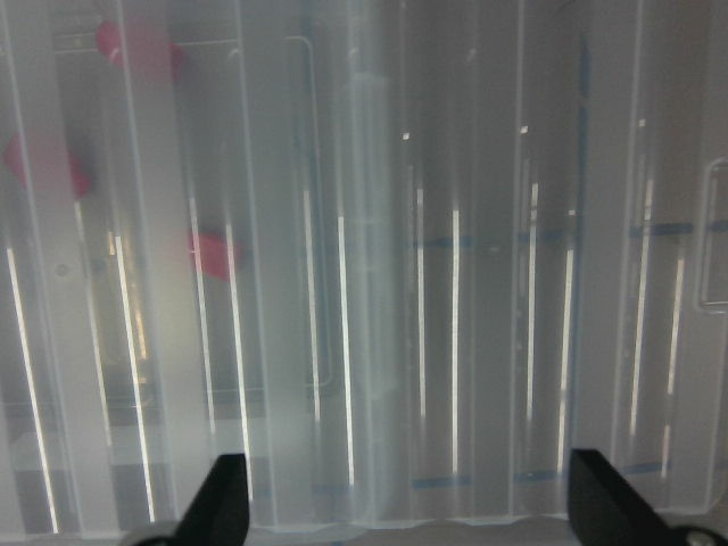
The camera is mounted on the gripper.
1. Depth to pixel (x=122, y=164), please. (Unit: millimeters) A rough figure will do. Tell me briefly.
The range from the camera to pixel (x=122, y=164) is 298 mm.
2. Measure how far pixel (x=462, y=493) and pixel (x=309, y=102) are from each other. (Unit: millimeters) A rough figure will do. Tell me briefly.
The distance from pixel (x=462, y=493) to pixel (x=309, y=102) is 260 mm.
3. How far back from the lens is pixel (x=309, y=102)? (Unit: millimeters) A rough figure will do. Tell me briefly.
The depth of pixel (x=309, y=102) is 294 mm.
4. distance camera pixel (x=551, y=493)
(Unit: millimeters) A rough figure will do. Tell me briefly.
From the lens, pixel (x=551, y=493) is about 342 mm away.
